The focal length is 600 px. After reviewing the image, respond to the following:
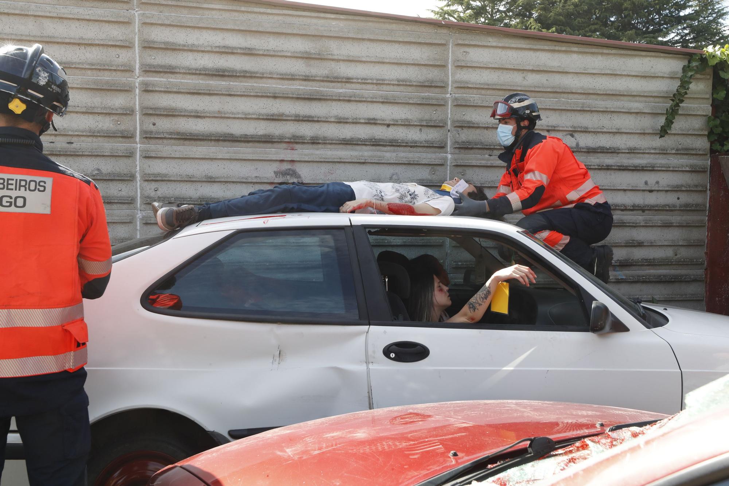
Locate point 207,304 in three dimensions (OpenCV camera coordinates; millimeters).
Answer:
(-723, 284, 2764)

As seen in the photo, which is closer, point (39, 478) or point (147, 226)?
point (39, 478)

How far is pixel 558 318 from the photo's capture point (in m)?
3.13

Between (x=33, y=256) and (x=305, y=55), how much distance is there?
12.7 ft

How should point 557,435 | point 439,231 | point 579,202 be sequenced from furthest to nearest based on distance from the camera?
point 579,202 → point 439,231 → point 557,435

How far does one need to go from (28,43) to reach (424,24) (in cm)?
348

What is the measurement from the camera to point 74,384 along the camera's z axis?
7.06 ft

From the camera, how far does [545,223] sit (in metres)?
4.72

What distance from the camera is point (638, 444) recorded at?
128cm

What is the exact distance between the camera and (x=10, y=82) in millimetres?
2174

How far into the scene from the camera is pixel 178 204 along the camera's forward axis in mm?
4832

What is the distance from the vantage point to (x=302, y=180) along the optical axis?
18.2 ft

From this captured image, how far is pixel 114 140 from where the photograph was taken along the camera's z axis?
5234 millimetres

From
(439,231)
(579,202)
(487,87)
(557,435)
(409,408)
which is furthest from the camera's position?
(487,87)

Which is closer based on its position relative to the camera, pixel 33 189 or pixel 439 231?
pixel 33 189

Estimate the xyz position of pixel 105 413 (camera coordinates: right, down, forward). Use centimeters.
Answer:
(-110, 73, 255)

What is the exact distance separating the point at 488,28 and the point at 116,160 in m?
3.68

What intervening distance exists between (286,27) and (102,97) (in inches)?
68.0

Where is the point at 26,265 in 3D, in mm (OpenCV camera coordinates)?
(-1171, 80, 2076)

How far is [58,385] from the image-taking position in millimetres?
2102

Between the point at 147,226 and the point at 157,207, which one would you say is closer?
the point at 157,207

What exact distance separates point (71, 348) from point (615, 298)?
2.48 m

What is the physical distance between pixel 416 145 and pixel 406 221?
283 cm
